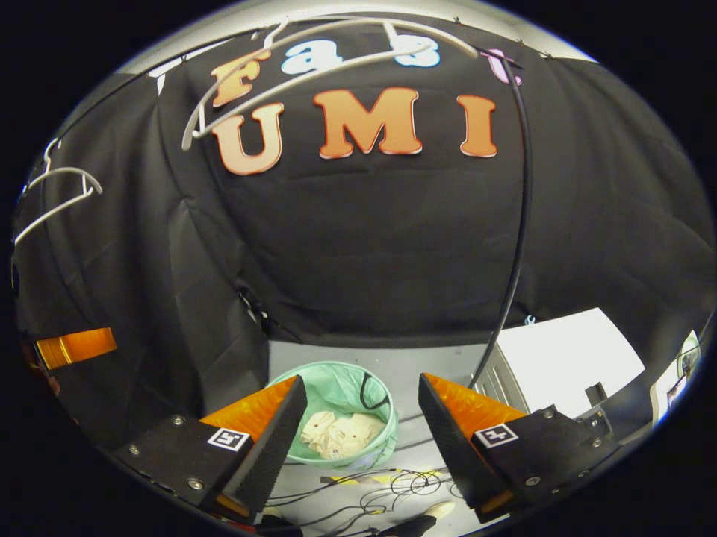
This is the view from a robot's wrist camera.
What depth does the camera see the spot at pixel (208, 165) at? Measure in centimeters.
~79.8 centimetres
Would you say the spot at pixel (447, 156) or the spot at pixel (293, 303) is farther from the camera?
the spot at pixel (293, 303)
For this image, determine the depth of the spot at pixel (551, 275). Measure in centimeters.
~101.8 centimetres
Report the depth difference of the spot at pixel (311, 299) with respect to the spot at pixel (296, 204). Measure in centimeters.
~22.3 centimetres
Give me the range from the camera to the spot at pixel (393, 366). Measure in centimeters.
~119.9 centimetres
